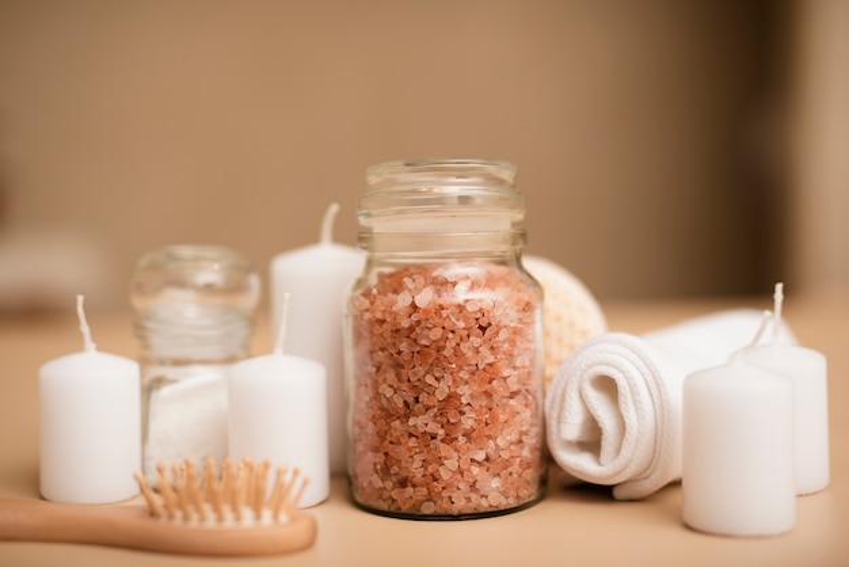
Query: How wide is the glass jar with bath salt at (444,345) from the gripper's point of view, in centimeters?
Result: about 7.7 cm
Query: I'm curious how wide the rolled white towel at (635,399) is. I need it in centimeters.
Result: about 6.6 cm
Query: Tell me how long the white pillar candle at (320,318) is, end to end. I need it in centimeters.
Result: about 11.9 cm
